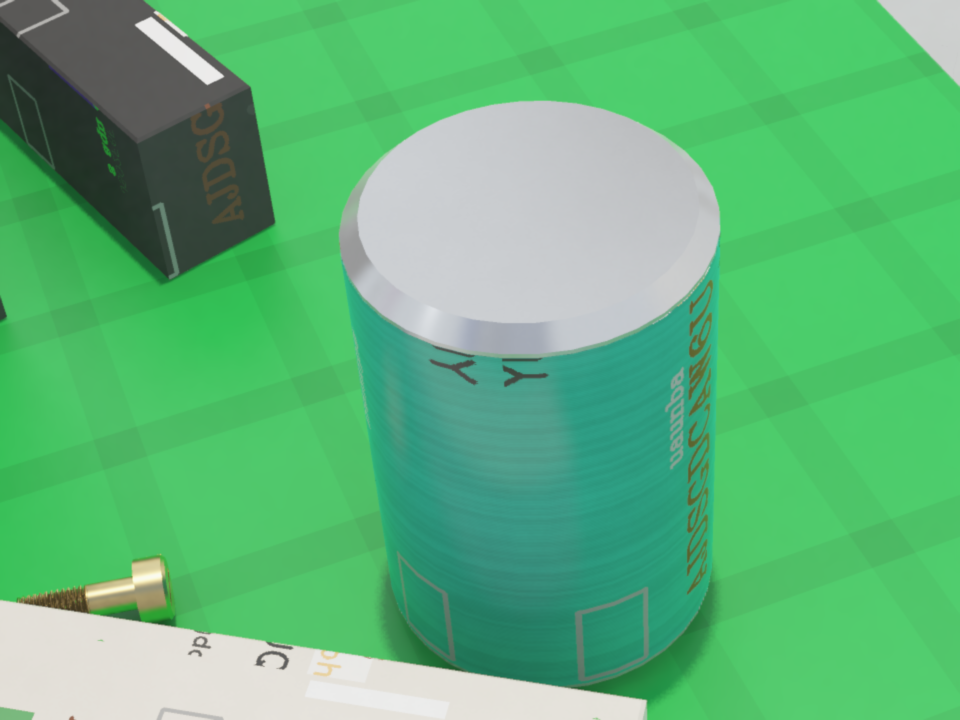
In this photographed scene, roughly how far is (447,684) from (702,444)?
0.236 feet

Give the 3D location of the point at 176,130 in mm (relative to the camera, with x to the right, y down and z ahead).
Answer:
(-78, -59, 512)

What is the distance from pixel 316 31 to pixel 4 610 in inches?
10.50

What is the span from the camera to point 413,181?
15.36 inches

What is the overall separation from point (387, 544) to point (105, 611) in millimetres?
68

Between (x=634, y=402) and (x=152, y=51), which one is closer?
(x=634, y=402)

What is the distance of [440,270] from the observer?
1.217 ft

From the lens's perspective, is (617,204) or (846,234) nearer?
(617,204)

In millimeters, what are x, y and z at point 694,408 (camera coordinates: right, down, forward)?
(43, 10, 393)

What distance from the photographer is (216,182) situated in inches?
20.90

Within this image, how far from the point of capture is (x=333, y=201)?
0.560 meters

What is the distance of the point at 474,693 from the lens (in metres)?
0.384

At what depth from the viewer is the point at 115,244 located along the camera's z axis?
1.813 feet

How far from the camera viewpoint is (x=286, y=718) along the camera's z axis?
38.3 centimetres

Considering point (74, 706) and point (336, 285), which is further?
point (336, 285)

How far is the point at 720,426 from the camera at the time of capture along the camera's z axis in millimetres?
488

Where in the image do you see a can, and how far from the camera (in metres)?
(539, 385), 0.365 metres

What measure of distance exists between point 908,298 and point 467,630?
16.5 cm
